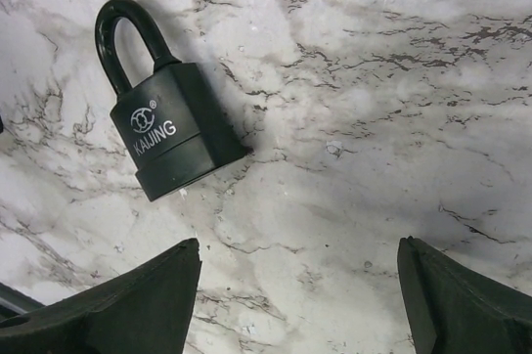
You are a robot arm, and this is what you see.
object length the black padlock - 9 centimeters
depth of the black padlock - 16 centimeters
